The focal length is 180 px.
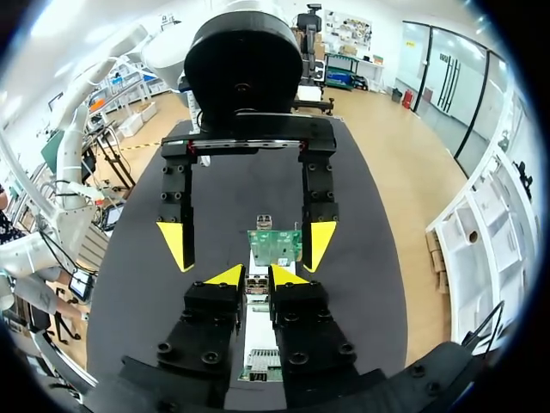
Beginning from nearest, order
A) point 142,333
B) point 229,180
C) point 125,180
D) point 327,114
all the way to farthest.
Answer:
point 142,333, point 229,180, point 125,180, point 327,114

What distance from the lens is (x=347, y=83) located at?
2.823 m

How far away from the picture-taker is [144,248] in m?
0.332

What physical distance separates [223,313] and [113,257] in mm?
432

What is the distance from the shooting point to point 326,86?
2.896 m

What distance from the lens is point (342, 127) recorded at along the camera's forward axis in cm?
56.8

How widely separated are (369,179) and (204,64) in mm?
460

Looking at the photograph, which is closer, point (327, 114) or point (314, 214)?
point (314, 214)

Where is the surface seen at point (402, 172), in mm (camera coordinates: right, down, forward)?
(1416, -292, 1448)

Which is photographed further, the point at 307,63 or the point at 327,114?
the point at 327,114

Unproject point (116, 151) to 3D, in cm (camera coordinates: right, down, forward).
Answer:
(-230.4, -78.3, 206.8)

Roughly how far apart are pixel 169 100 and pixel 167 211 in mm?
4248

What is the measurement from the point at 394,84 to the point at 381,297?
16.653 ft

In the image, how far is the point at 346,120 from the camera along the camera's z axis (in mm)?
2035

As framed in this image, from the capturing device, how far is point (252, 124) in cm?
12.3

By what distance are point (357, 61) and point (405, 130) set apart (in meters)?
1.992

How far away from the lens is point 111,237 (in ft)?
1.142

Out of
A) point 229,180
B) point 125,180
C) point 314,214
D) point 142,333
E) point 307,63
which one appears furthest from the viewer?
point 307,63

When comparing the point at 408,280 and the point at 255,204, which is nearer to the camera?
the point at 255,204

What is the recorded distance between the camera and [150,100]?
350.2 centimetres

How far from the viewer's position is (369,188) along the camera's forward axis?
15.68 inches

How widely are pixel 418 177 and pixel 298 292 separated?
6.928ft

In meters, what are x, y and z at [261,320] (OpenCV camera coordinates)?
(-0.004, 0.185, 0.239)
